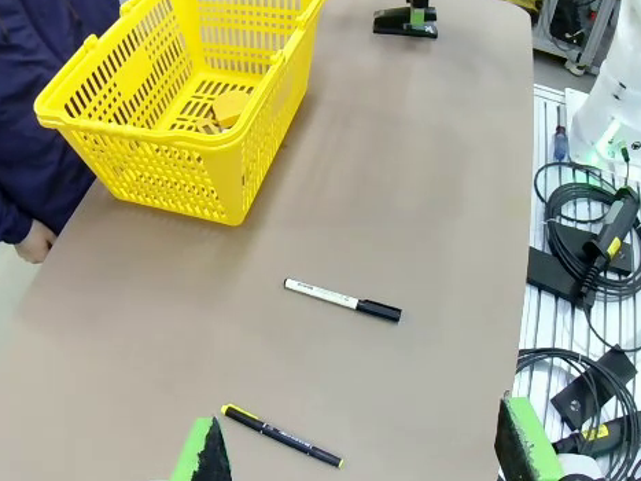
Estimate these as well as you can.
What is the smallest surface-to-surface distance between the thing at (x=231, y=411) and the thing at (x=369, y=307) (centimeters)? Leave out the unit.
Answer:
14.8
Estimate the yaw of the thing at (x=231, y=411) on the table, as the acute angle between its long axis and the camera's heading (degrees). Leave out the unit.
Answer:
65
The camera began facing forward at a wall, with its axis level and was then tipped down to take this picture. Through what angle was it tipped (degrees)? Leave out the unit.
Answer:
56
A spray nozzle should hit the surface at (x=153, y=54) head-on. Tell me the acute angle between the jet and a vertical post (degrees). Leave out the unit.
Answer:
84
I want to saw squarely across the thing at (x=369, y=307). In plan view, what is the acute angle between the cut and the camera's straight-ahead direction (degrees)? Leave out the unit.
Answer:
19
